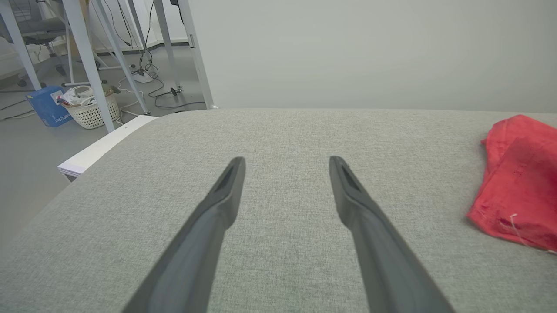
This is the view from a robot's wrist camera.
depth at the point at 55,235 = 20.6cm
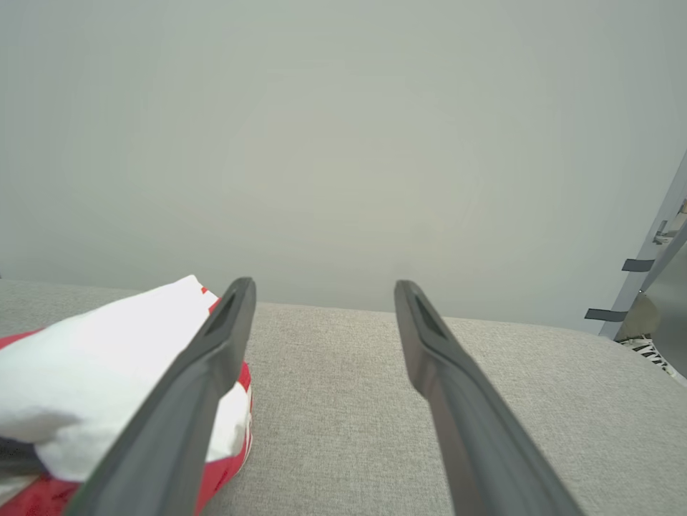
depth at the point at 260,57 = 46.3cm
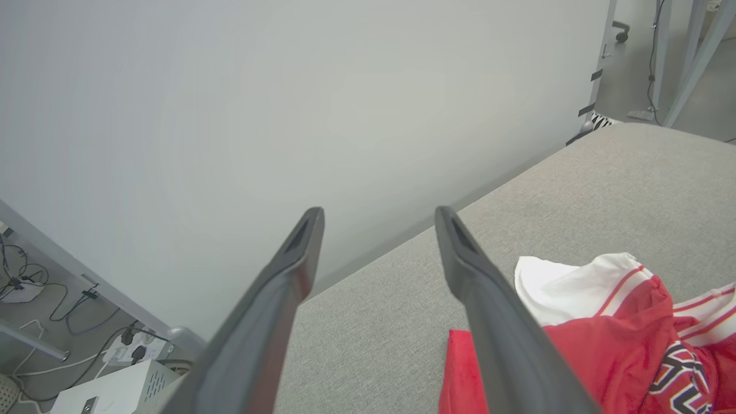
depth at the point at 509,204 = 47.2cm
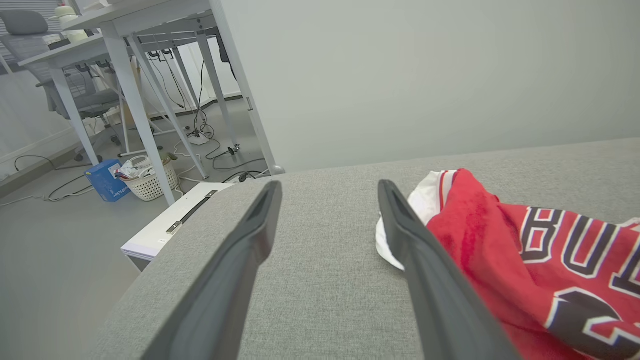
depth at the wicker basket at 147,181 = 119.4cm
